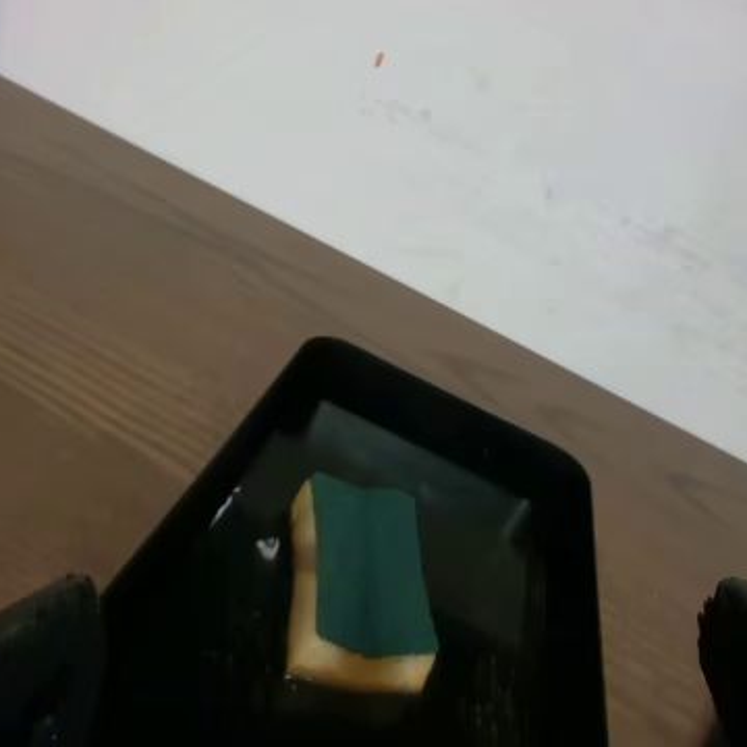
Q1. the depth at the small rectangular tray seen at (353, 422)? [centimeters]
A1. 41.3 centimeters

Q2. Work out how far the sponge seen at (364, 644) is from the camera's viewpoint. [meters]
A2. 0.250 meters

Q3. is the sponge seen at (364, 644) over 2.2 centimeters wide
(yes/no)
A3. yes

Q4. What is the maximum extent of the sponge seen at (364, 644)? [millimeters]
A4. 85 millimeters

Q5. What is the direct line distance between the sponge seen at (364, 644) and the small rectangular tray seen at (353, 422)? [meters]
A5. 0.179 meters

